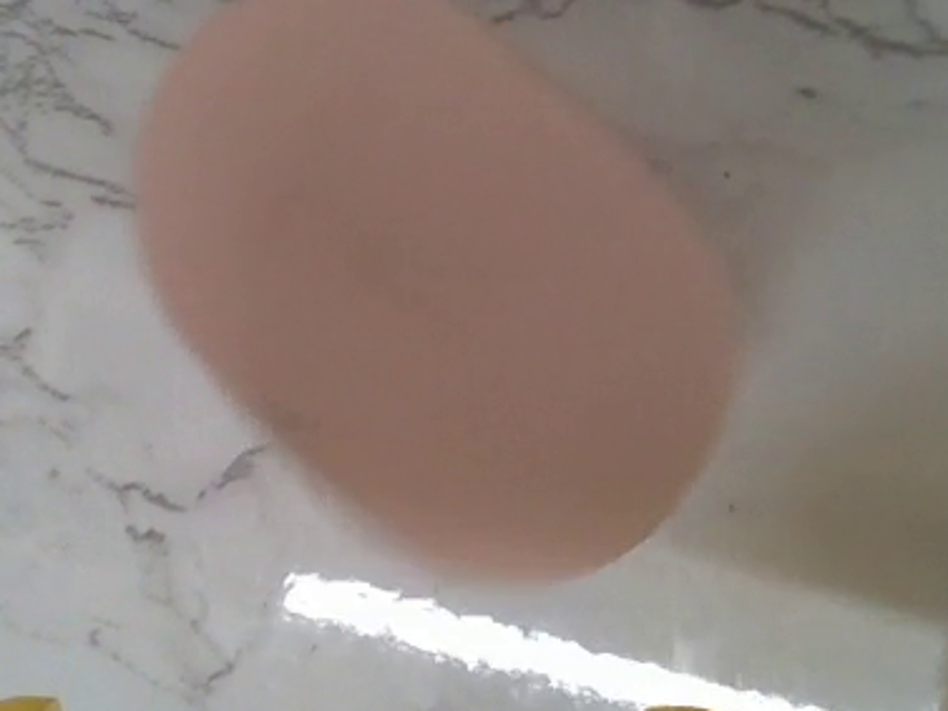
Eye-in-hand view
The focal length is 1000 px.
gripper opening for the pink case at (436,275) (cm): 7.6
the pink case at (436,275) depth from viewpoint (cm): 11.1
